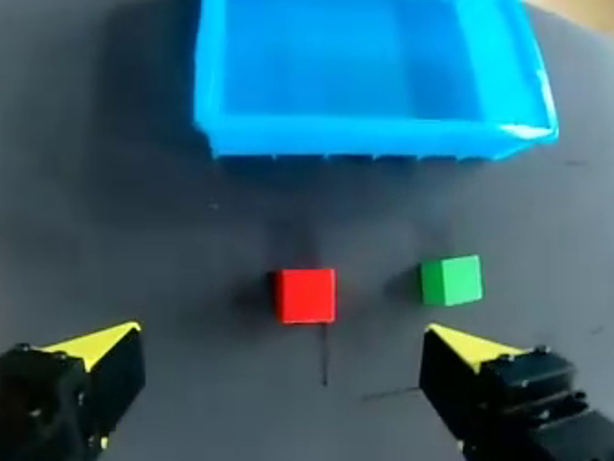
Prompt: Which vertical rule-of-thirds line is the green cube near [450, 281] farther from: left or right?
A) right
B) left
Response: B

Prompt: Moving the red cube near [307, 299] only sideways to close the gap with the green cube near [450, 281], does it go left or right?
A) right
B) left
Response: A

